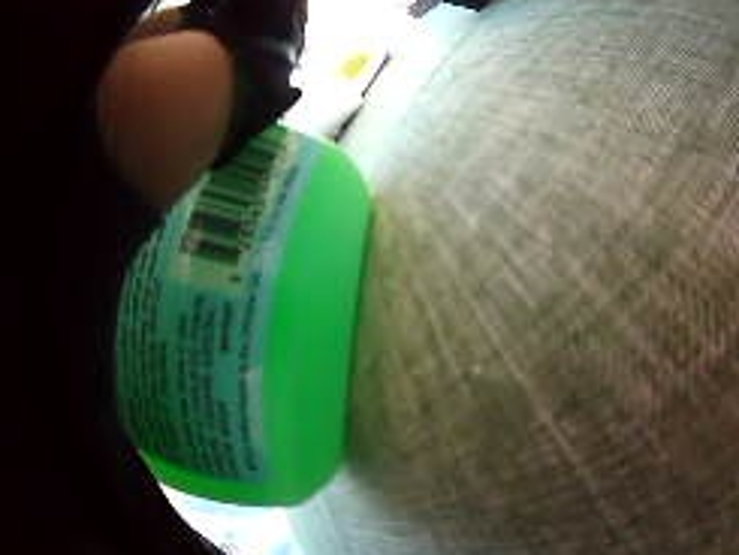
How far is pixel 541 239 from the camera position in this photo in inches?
1.22

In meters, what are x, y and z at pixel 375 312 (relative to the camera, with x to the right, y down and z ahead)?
(0.001, 0.009, 0.067)

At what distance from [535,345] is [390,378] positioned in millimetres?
35

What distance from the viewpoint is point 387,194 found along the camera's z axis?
77mm

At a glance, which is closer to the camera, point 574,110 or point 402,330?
point 574,110

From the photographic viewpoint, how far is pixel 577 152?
0.087ft

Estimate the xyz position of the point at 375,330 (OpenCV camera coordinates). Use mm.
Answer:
(1, 14, 66)

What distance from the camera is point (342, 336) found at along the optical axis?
70 mm

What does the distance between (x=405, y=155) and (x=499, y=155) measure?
39 mm

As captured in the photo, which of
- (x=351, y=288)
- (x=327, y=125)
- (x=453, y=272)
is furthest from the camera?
(x=327, y=125)

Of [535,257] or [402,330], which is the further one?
[402,330]

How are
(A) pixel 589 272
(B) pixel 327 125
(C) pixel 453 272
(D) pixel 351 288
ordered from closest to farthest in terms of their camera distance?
1. (A) pixel 589 272
2. (C) pixel 453 272
3. (D) pixel 351 288
4. (B) pixel 327 125

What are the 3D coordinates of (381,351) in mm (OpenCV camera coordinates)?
(2, 19, 61)

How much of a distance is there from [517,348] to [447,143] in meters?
0.053

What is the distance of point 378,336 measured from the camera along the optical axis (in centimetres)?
6.4

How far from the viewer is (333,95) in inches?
5.97

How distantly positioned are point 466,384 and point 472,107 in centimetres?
6.7

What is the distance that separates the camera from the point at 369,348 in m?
0.066

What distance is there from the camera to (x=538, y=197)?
33 millimetres

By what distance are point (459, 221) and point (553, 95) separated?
3.6 cm

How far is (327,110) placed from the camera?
0.153m

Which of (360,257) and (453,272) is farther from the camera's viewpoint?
(360,257)
